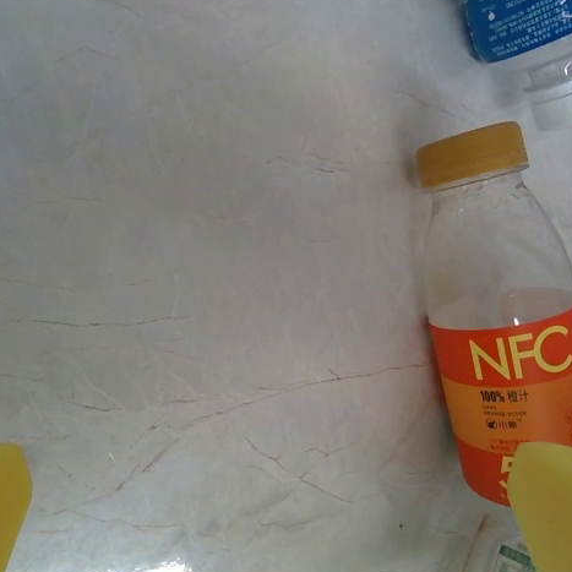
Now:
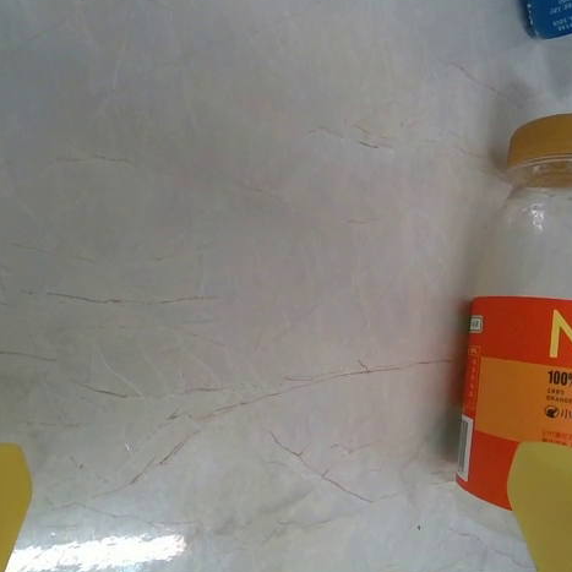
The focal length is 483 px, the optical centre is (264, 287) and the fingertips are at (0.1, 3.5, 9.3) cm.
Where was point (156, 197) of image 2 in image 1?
[127, 230]
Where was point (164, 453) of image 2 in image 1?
[147, 461]
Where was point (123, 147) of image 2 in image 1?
[95, 188]
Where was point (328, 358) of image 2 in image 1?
[299, 368]
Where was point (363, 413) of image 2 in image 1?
[336, 418]
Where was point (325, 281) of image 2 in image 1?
[291, 297]
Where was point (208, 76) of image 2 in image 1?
[170, 120]
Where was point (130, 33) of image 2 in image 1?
[97, 89]
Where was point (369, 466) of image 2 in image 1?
[346, 468]
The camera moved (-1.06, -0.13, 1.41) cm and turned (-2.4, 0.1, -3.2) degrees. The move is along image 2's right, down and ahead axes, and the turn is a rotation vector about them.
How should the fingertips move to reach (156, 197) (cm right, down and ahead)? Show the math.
In image 1: (127, 230)
Lens distortion: small
With the camera's turn undone = (127, 230) rotated by (2.4, -0.1, 3.2) degrees = (129, 202)
Shift in x = 129 − 156 = -27 px
Pixels from centre = 129 − 264 = -135 px
Depth = (focal length × move right − pixels from centre × move ahead) / shift = (483 × (-1.06) − (-135) × 1.41) / (-27) = (-511.98 − (-190.35)) / (-27) = -321.63 / (-27) = 11.9 cm
Right of the camera = (x − centre x) × depth / focal length = (156 − 264) × 11.9 / 483 = -2.7 cm
Down from the camera = (y − centre y) × depth / focal length = (197 − 287) × 11.9 / 483 = -2.2 cm
Offset = (right, down, depth) − fingertips = (-2.7, -2.2, 11.9) − (0.1, 3.5, 9.3) = (-2.8, -5.7, 2.6) cm
If I closed now, would that point be between the fingertips? no
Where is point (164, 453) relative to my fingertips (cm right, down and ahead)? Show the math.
In image 1: (147, 461)
Lens distortion: small
With the camera's turn undone = (147, 461) rotated by (2.4, -0.1, 3.2) degrees = (139, 432)
Shift in x = 139 − 164 = -25 px
Pixels from centre = 139 − 264 = -125 px
Depth = (focal length × move right − pixels from centre × move ahead) / shift = (483 × (-1.06) − (-125) × 1.41) / (-25) = (-511.98 − (-176.25)) / (-25) = -335.73 / (-25) = 13.4 cm
Right of the camera = (x − centre x) × depth / focal length = (164 − 264) × 13.4 / 483 = -2.8 cm
Down from the camera = (y − centre y) × depth / focal length = (453 − 287) × 13.4 / 483 = 4.6 cm
Offset = (right, down, depth) − fingertips = (-2.8, 4.6, 13.4) − (0.1, 3.5, 9.3) = (-2.9, 1.1, 4.1) cm
If I closed now, would that point be between the fingertips? no
